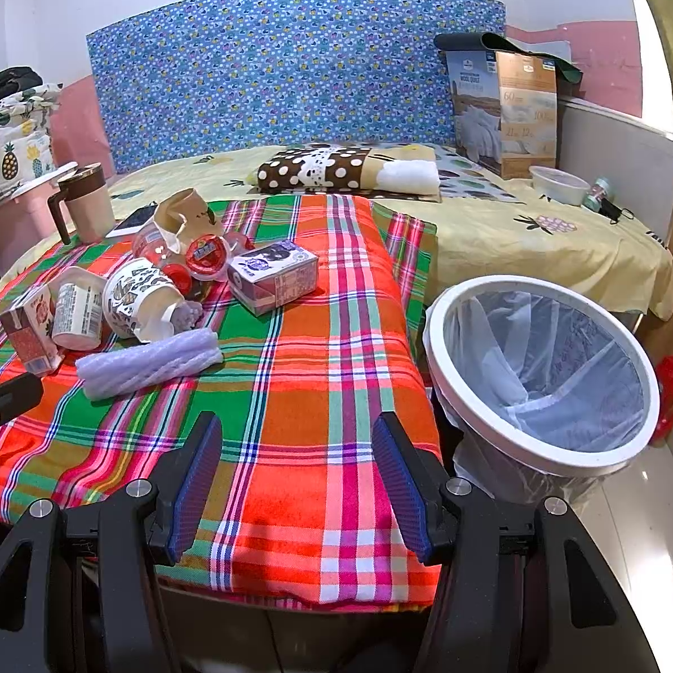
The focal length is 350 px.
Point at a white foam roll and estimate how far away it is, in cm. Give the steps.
Location: (150, 363)
Edge pixels: (145, 344), (155, 385)
Span in the image = √((155 − 145)² + (385 − 344)²) = 42 px
Actual span ≈ 3.0 cm
Distance = focal length × actual span ÷ span in the image = 350 × 3.0 ÷ 42 = 25.0 cm
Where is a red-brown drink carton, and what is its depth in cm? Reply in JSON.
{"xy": [32, 326], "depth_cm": 23.7}
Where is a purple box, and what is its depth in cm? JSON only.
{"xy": [274, 278], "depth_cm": 28.8}
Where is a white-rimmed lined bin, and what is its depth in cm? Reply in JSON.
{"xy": [542, 371], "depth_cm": 34.7}
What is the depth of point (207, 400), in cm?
23.1
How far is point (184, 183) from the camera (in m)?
1.084
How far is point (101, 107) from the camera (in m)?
1.214
